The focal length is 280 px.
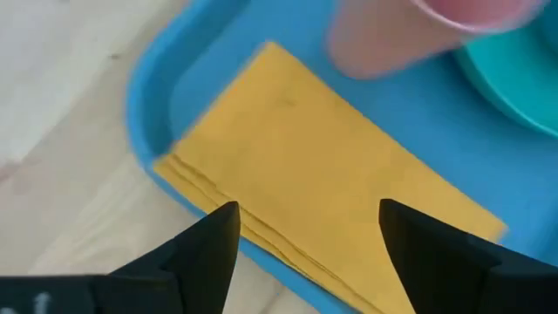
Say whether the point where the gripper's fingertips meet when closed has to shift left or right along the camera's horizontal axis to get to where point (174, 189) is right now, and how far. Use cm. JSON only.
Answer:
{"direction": "left", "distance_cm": 7.7}

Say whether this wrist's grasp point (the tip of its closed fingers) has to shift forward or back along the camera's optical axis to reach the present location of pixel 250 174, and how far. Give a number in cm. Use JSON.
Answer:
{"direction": "forward", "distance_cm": 8.2}

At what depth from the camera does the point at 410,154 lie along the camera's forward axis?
0.216 meters

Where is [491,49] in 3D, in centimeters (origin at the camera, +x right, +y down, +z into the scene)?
(16.7, -8.8, 22.2)

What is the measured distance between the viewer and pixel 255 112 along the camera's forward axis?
196 millimetres

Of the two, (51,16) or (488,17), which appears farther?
(51,16)

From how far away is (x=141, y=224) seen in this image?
0.181 metres

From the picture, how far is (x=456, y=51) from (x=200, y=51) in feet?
0.605

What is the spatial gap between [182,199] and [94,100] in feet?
0.284

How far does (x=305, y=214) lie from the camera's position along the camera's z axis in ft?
0.644

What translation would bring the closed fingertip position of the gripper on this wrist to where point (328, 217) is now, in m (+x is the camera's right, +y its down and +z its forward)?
(0.023, 0.022, 0.091)

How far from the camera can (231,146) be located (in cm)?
19.0

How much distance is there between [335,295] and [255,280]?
2.20 inches

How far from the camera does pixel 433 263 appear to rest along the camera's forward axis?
7.4 centimetres

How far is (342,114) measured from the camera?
20.9 centimetres

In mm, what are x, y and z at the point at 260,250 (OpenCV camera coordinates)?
(-14, 60, 187)

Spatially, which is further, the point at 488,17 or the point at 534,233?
the point at 534,233

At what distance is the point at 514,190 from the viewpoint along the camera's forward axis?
0.243 meters

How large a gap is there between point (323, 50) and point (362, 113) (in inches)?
2.25

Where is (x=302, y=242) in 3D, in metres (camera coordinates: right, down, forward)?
(0.015, 0.056, 0.192)

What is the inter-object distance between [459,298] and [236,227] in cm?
6.6

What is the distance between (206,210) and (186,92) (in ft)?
0.262

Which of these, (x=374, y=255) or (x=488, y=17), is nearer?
(x=488, y=17)

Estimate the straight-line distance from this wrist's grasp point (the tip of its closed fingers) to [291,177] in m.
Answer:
0.089

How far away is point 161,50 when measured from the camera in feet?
0.558
